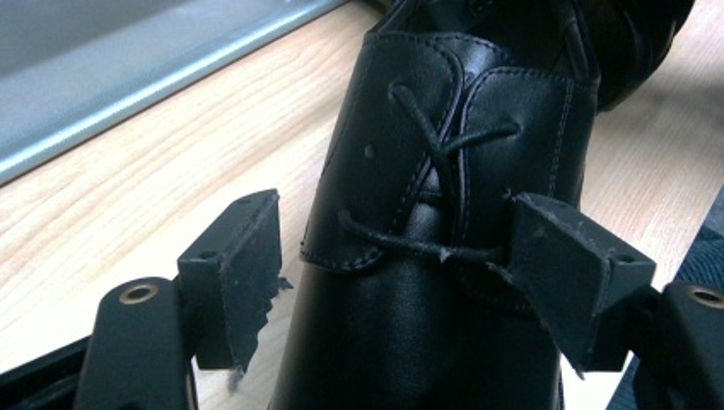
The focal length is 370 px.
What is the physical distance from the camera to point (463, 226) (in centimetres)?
9.7

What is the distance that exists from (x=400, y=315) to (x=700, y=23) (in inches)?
14.97

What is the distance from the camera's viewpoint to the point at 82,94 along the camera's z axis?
0.756 feet

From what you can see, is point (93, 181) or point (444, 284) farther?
point (93, 181)

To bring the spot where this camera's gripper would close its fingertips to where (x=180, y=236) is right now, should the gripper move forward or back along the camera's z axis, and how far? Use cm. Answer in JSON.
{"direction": "forward", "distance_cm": 7.2}

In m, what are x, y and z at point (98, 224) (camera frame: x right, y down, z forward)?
(-0.134, 0.010, 0.186)

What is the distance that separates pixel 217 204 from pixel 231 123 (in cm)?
5.8

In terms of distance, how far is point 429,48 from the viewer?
10.3 centimetres

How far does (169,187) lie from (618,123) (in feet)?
0.903

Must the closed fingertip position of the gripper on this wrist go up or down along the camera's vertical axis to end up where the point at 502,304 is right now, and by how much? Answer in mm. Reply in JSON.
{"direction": "down", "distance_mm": 24}

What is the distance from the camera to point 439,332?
0.305ft

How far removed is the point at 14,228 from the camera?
184mm

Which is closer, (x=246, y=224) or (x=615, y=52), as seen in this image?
(x=246, y=224)

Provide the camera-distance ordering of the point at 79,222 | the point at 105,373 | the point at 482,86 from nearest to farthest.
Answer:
the point at 105,373, the point at 482,86, the point at 79,222

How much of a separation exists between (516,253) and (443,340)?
0.095 feet

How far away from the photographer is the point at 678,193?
0.209m

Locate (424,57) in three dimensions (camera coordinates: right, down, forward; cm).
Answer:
(1.7, -4.1, 10.3)

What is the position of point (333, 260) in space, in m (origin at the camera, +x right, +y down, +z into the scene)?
(-0.008, 0.015, 0.099)

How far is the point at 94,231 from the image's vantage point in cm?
18.4

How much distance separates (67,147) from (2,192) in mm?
37

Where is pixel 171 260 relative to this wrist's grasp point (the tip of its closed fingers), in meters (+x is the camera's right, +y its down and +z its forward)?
(-0.101, 0.025, 0.066)

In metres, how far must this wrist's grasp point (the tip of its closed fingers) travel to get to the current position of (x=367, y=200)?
0.014

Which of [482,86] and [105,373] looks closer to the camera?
[105,373]

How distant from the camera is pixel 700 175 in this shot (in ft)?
0.713

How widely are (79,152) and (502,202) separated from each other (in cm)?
23.0

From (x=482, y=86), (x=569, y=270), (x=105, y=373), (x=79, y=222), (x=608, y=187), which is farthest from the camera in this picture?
(x=608, y=187)

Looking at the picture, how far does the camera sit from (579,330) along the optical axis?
0.074 meters
